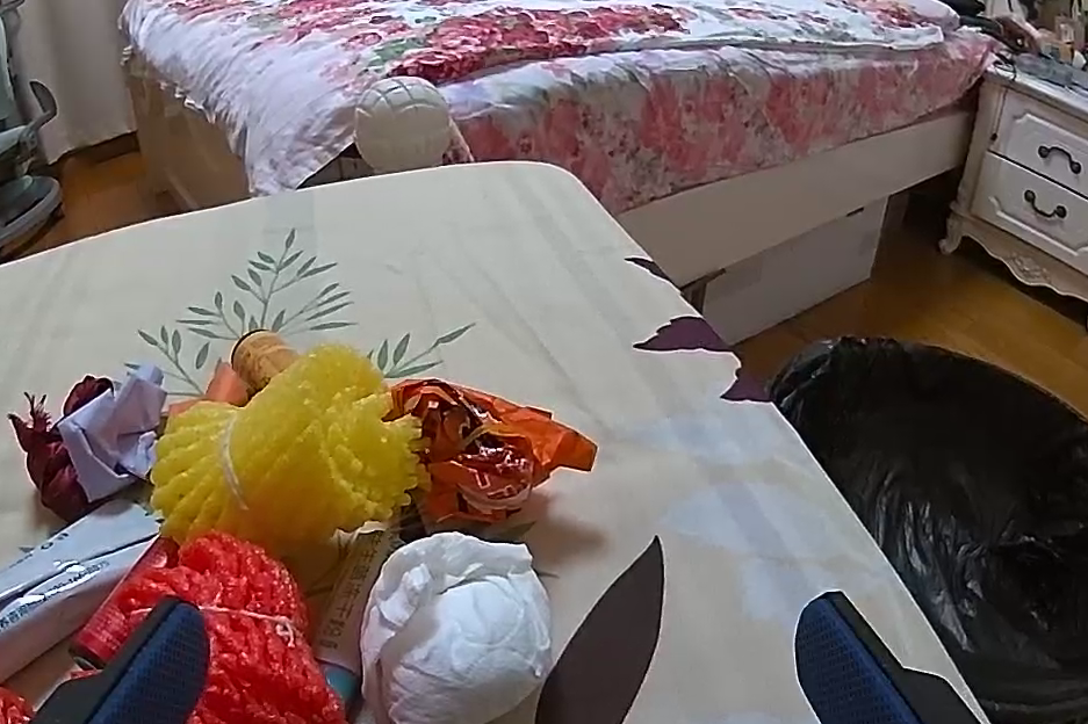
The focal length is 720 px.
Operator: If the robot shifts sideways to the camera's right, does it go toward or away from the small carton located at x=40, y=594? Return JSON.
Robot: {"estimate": "away from"}
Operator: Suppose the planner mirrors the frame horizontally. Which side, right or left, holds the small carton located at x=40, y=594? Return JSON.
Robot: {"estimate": "right"}
